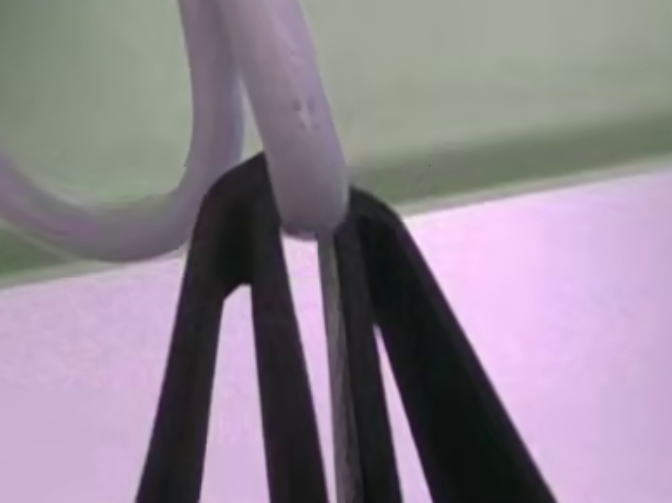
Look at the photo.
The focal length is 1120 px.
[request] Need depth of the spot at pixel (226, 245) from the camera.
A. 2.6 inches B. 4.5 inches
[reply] B.
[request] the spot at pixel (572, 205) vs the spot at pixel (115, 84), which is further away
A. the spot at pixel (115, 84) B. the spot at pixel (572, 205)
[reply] B.
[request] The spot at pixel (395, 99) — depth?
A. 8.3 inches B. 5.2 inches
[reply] A.
